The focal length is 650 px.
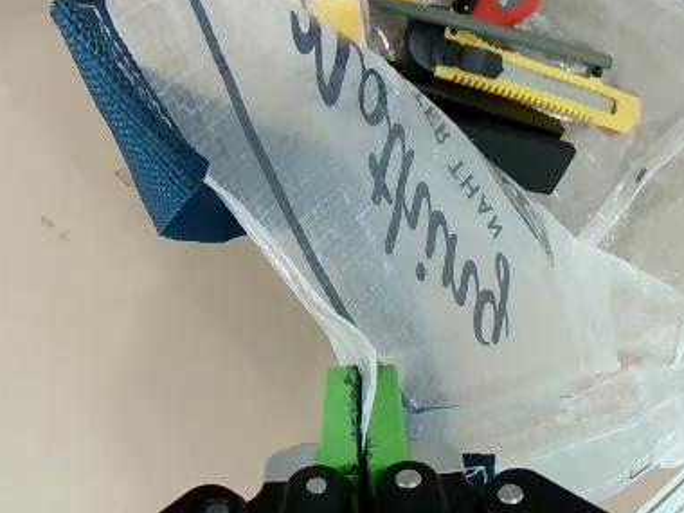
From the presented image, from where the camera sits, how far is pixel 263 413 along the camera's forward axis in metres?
0.401

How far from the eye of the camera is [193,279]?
385 mm

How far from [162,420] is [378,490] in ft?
1.084

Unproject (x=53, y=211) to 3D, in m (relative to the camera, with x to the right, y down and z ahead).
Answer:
(-0.180, -0.028, 0.378)

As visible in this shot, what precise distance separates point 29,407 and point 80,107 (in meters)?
0.204

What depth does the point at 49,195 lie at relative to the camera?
0.376 metres

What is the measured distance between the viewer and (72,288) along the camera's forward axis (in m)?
0.388

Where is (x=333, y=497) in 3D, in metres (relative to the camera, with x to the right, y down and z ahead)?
(-0.002, 0.040, 0.102)

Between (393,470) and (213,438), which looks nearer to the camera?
(393,470)

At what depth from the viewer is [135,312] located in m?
0.389

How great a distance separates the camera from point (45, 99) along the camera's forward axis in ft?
1.191

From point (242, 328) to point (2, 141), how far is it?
19.3cm

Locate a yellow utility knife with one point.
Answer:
(531, 83)

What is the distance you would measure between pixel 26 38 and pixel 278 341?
245 millimetres

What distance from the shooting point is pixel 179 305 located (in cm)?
38.8

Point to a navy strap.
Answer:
(144,128)

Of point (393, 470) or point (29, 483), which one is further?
point (29, 483)

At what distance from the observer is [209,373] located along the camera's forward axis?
0.397 m
